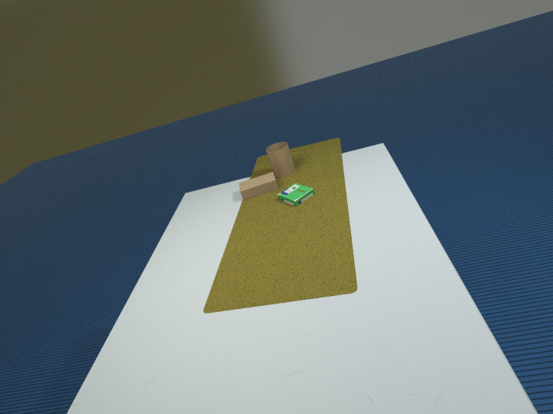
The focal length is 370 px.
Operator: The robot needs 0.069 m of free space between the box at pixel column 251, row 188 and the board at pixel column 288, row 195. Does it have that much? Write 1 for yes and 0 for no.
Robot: 0
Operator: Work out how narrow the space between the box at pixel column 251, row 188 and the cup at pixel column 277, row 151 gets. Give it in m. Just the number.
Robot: 0.013
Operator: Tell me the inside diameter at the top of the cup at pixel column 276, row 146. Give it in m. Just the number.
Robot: 0.054
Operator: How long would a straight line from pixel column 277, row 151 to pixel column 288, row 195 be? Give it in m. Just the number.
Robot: 0.142
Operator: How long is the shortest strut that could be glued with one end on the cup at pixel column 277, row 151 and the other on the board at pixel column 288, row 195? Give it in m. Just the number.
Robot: 0.079
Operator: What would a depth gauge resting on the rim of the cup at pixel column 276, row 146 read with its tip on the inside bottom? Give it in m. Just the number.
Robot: 0.066
